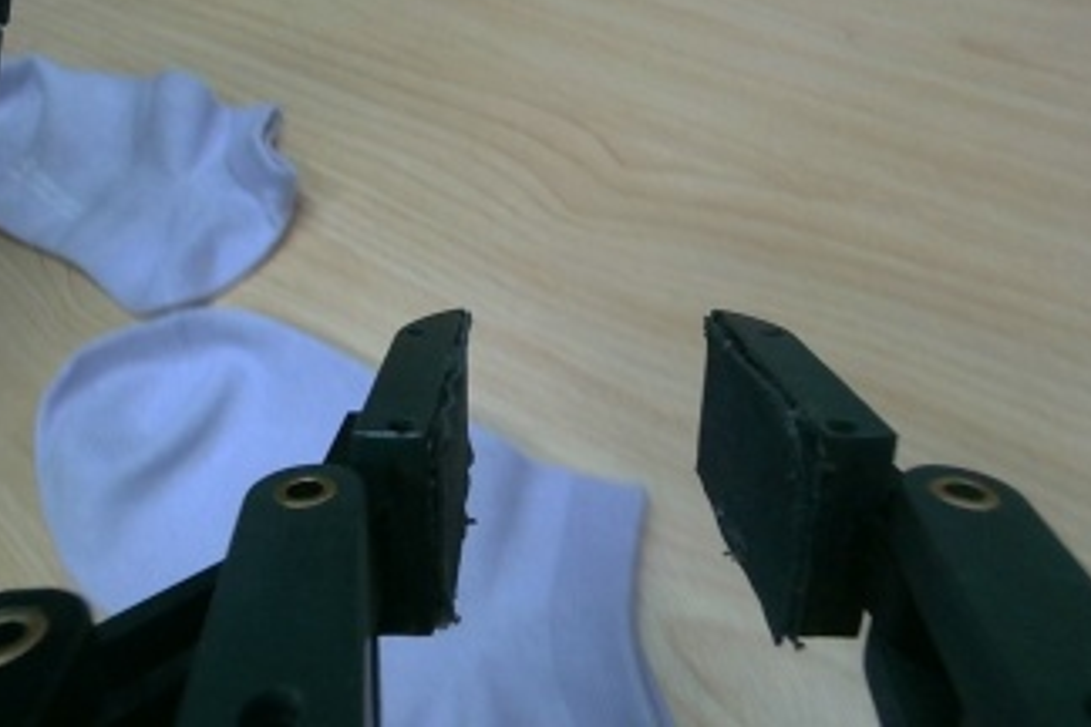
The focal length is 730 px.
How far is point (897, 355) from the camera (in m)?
0.182
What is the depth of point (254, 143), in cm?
25.1
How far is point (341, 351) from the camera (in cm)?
20.7
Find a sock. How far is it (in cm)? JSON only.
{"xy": [129, 176], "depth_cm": 26.0}
